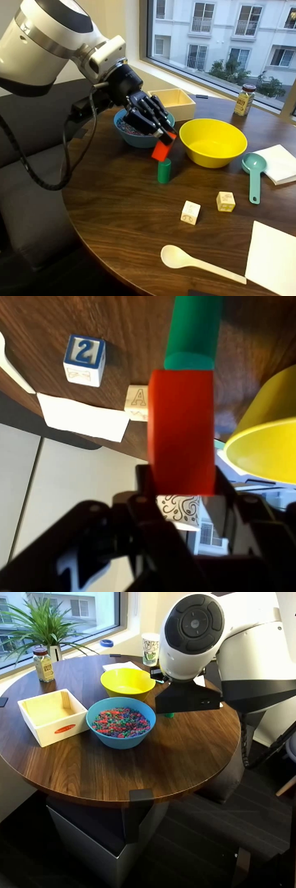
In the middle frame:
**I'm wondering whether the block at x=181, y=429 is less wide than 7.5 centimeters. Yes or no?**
Yes

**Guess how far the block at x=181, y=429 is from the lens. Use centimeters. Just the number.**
15.1

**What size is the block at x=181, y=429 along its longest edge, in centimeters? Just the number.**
6.0

